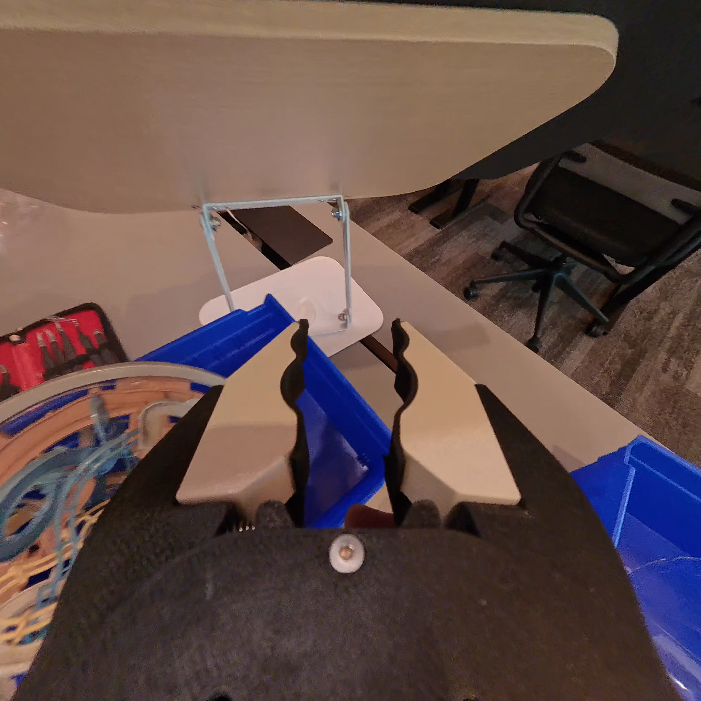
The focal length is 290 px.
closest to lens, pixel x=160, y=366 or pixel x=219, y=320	pixel x=160, y=366
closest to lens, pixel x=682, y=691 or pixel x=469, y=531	pixel x=469, y=531
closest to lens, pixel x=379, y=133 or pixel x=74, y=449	pixel x=379, y=133
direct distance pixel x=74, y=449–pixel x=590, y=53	31.1 centimeters
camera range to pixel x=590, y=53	10.4 centimeters
